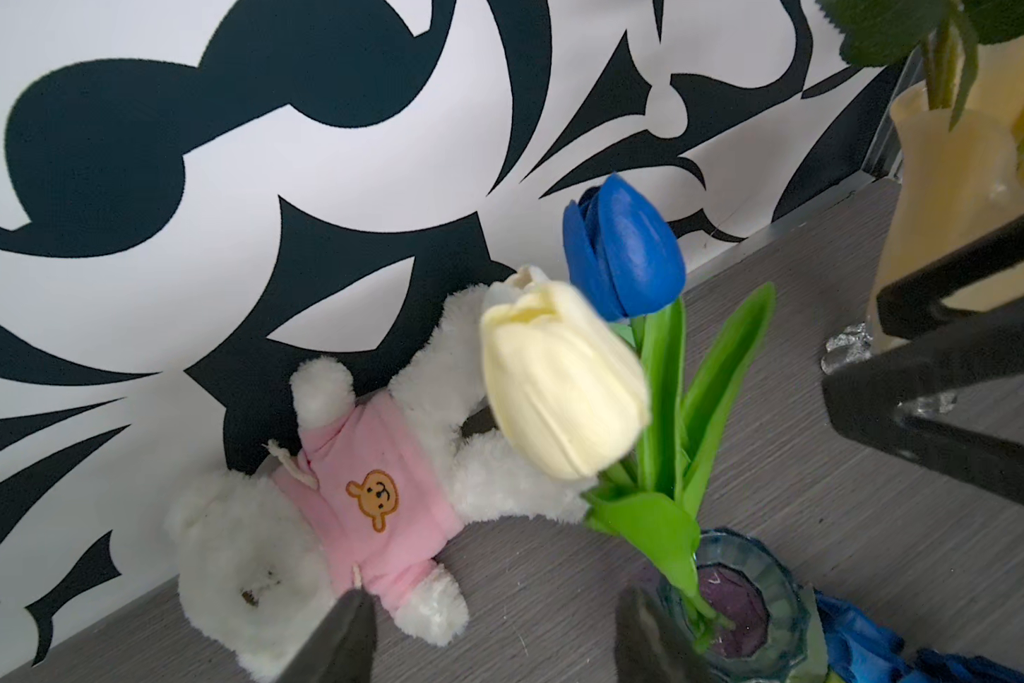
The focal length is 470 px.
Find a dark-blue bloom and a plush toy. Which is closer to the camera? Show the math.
Dark-blue bloom: pixel (626, 265), depth ≈ 13.0 cm
Plush toy: pixel (329, 524), depth ≈ 33.3 cm
Compare the depths: 13.0 < 33.3
Answer: dark-blue bloom
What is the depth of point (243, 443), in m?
0.389
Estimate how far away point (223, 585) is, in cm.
30.6
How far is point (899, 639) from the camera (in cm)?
26.7
